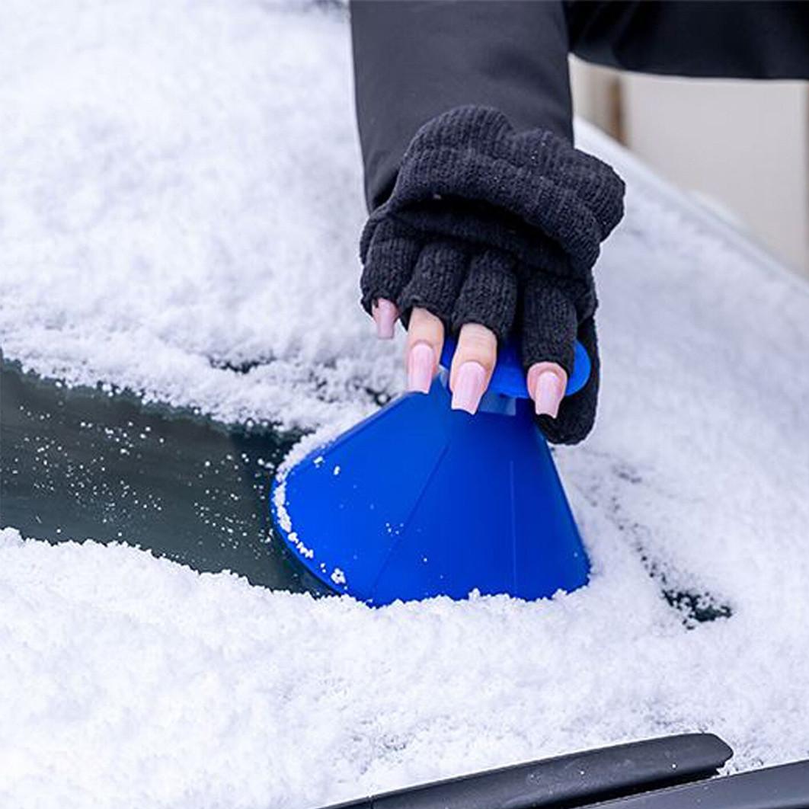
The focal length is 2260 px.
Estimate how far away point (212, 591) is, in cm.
96.6
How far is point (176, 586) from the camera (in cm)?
95.9
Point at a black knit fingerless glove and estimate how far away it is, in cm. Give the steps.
Position in the image: (498, 241)
Endpoints: (421, 128), (594, 413)
Apparent span = √((594 − 421)² + (413 − 128)²) = 333 px
True span ≈ 15.0 cm
Depth = focal length × true span ÷ apparent span = 2260 × 15.0 ÷ 333 = 101.8 cm
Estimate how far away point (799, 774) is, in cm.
90.1
